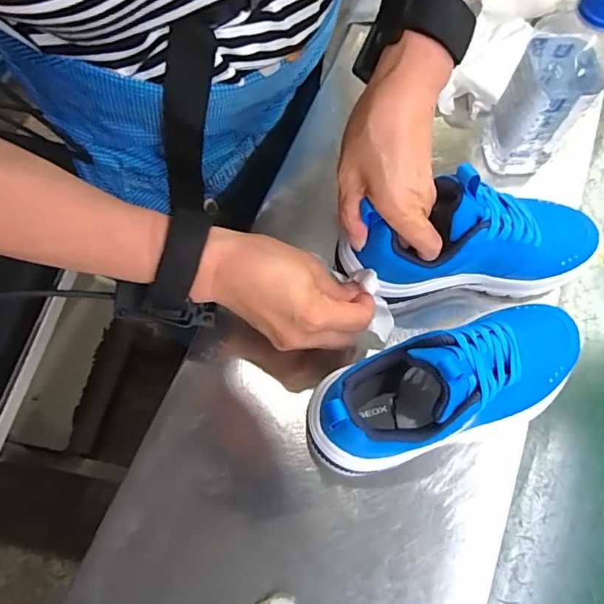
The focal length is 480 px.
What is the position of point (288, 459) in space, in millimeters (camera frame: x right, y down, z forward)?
(-9, 118, 351)

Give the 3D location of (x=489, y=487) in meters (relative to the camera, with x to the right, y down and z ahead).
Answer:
(0.139, 0.138, 0.338)

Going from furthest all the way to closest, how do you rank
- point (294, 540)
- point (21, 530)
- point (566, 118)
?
1. point (21, 530)
2. point (566, 118)
3. point (294, 540)

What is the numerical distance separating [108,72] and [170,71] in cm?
4.4

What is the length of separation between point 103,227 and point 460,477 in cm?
29.1

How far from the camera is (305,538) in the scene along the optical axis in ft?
1.070

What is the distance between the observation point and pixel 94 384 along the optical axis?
0.927m

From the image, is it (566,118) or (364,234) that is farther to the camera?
(566,118)

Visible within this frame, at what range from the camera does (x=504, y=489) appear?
339 mm

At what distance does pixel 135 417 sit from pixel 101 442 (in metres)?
0.079

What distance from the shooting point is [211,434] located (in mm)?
355

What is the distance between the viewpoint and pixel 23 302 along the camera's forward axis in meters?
0.555

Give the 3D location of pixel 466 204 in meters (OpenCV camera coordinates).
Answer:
(0.106, -0.061, 0.305)

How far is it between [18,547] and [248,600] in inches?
34.09

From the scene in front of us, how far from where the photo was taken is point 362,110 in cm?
29.7

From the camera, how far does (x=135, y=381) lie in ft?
3.412

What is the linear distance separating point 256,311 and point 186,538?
168mm

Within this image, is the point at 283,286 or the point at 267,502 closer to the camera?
the point at 283,286

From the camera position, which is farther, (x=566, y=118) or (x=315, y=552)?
(x=566, y=118)

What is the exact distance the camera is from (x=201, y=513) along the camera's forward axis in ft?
1.101

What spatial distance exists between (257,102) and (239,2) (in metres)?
0.108

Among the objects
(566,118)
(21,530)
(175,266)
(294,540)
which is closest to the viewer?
(175,266)

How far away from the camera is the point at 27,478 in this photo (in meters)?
1.005
